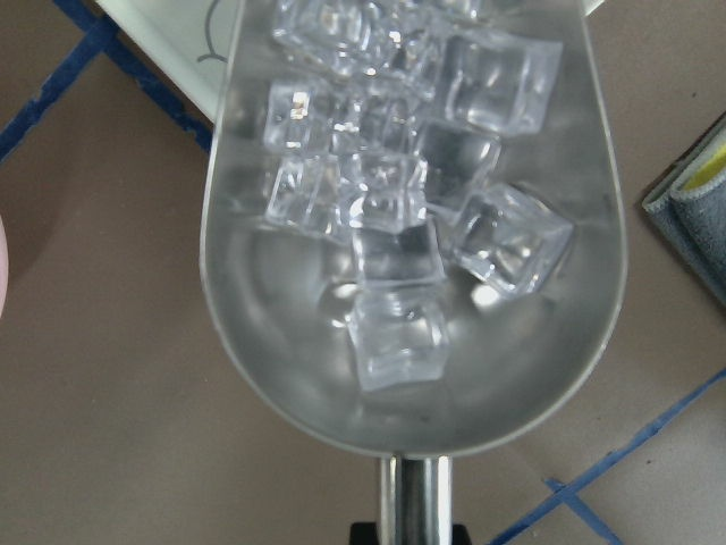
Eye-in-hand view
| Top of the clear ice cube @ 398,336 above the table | 17.6 centimetres |
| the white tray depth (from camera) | 25.5 centimetres |
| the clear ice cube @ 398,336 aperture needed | 2.3 centimetres |
